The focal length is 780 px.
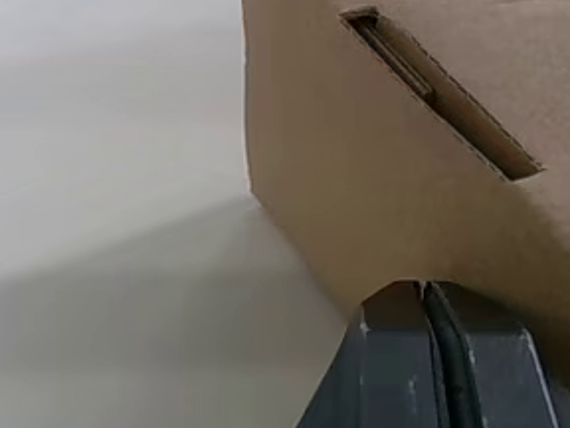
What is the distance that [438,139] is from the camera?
0.090 meters

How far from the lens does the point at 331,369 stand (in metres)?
0.073

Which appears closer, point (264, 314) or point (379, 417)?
point (379, 417)

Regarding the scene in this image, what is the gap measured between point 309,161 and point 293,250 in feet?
0.060

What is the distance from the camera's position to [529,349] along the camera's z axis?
7.2 cm

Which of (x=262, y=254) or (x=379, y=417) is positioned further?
(x=262, y=254)

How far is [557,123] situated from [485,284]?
0.020 metres

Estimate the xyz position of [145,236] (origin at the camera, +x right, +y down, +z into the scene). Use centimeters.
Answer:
(-2.3, 0.4, 13.3)

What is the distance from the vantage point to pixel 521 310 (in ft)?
0.277

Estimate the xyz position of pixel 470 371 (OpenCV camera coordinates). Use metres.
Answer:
(0.017, 0.014, 0.069)

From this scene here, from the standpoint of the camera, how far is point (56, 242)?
0.438 ft

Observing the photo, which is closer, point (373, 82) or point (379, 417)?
point (379, 417)

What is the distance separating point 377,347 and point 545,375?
0.016m

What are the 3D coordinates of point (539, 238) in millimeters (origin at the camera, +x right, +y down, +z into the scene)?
(26, 3, 79)

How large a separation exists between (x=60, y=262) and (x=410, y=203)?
6.2cm

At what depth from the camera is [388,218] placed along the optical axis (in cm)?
10.5

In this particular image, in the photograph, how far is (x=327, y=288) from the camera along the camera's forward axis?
0.126 meters

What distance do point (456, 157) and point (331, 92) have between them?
0.99 inches

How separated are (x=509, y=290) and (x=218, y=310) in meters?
0.052

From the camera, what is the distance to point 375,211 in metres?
0.108

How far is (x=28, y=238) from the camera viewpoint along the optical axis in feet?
0.440
